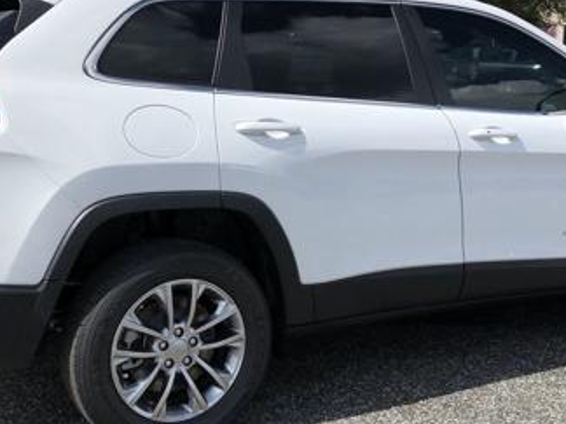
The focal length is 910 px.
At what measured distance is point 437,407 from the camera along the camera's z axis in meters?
3.84

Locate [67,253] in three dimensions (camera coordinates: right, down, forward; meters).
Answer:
(-0.73, 0.14, 3.16)

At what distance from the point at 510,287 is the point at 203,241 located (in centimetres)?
147

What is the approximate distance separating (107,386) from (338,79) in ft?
4.90

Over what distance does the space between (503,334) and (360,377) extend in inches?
39.2

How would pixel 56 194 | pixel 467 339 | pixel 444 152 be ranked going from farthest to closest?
1. pixel 467 339
2. pixel 444 152
3. pixel 56 194

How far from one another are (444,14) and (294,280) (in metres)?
1.42

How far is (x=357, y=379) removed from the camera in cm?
414

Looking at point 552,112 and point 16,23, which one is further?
point 552,112

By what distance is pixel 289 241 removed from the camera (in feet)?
11.5

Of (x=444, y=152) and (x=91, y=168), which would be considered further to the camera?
(x=444, y=152)

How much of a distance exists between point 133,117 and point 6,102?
0.43m

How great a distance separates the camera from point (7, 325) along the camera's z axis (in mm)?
3161

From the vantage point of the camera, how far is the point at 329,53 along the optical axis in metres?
3.73

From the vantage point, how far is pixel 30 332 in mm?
3200

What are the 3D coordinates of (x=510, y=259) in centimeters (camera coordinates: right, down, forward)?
(103, 21, 410)

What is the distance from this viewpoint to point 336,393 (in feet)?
13.1

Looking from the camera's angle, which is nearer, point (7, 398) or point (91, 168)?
point (91, 168)

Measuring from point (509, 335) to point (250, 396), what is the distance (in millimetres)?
1726

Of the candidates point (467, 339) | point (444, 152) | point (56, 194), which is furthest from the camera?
point (467, 339)

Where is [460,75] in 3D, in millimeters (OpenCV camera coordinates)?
(790, -607, 4021)

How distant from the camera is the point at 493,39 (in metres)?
4.18

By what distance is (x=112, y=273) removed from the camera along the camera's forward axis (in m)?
3.28
